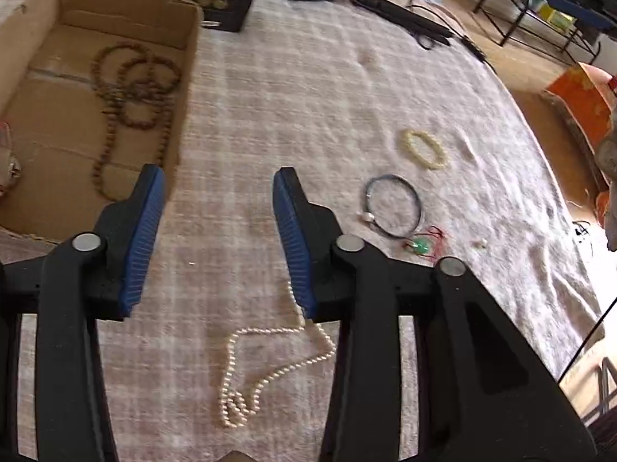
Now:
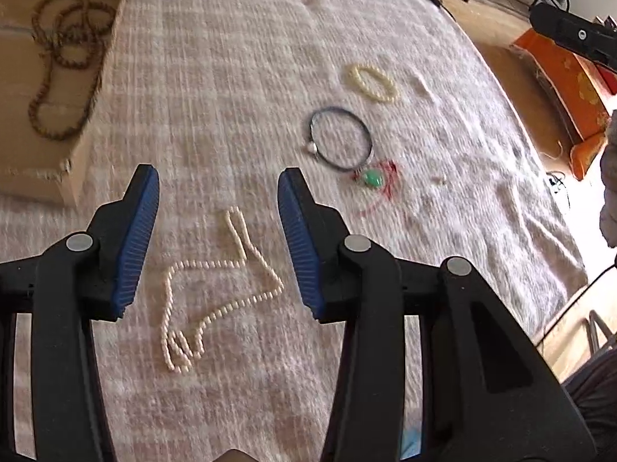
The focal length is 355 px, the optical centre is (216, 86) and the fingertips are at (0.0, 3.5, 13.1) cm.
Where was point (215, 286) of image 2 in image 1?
[273, 351]
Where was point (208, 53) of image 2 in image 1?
[271, 116]
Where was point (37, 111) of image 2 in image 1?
[101, 172]
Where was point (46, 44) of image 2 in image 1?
[108, 99]
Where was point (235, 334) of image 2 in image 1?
[288, 394]
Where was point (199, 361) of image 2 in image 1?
[252, 418]
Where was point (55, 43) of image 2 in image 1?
[118, 99]
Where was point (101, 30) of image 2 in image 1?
[167, 89]
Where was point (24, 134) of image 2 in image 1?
[87, 197]
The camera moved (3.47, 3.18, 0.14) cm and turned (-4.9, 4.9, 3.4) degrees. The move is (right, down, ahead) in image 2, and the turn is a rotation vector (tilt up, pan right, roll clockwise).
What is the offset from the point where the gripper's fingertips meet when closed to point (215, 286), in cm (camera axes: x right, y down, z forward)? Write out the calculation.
Same point in image 1: (273, 351)
Lens distortion: too large to triangulate
Depth by eye ≈ 21.5 cm
Right of the camera ≈ -0.1 cm
Down from the camera ≈ 13.8 cm
Offset = (right, down, depth) − fingertips = (-0.1, 13.8, 21.5) − (0.0, 3.5, 13.1) = (-0.1, 10.3, 8.4) cm
Between the fingers? no
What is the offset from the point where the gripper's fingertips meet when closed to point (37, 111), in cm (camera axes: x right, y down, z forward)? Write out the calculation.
Same point in image 1: (101, 172)
Lens distortion: too large to triangulate
Depth by eye ≈ 26.3 cm
Right of the camera ≈ -14.6 cm
Down from the camera ≈ 2.1 cm
Offset = (right, down, depth) − fingertips = (-14.6, 2.1, 26.3) − (0.0, 3.5, 13.1) = (-14.6, -1.4, 13.2) cm
Between the fingers? no
